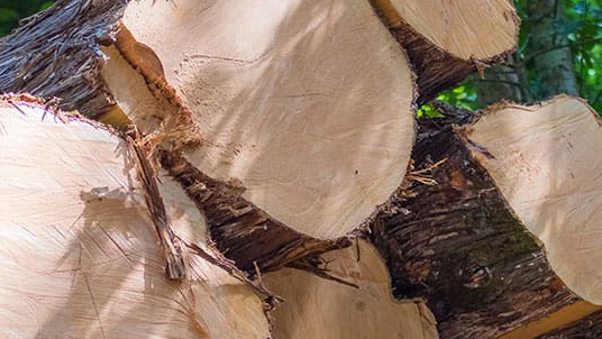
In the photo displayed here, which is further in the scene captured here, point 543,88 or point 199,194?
point 543,88

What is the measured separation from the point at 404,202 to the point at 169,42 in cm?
87

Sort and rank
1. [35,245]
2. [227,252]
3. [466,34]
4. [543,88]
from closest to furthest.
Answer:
1. [35,245]
2. [227,252]
3. [466,34]
4. [543,88]

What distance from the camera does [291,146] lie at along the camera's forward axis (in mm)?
2765

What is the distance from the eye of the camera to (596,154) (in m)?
3.39

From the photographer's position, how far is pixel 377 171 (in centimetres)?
285

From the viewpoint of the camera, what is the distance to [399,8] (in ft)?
10.1

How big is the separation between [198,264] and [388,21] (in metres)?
0.95

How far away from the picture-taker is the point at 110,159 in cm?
247

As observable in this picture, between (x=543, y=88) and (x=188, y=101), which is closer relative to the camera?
(x=188, y=101)

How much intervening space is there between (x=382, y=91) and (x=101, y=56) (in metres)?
0.74

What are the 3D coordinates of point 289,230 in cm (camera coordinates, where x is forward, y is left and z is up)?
(270, 3, -14)

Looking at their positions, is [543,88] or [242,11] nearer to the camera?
[242,11]

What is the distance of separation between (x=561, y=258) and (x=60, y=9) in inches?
58.4

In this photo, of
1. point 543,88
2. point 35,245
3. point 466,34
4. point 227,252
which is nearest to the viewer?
point 35,245

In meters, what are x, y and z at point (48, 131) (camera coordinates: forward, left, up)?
(2.42, 0.51, 0.08)

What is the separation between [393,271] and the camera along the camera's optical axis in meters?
3.26

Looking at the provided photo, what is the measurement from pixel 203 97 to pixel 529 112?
107cm

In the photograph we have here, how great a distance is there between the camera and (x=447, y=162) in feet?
10.4

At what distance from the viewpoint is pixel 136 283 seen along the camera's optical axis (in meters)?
2.40

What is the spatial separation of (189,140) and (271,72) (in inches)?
12.6

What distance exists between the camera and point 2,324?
2204 mm

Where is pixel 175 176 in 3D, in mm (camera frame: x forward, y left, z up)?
(2604, 277, -17)
